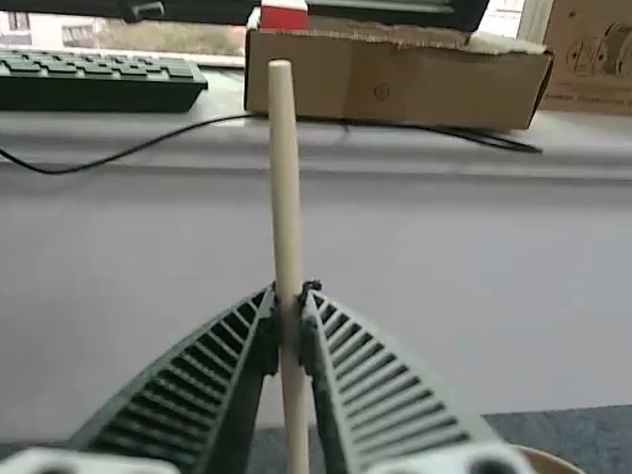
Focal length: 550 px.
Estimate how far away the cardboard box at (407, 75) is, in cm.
33.0
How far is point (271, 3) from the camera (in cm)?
35.9
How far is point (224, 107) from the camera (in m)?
0.346
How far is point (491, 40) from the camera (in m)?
0.407
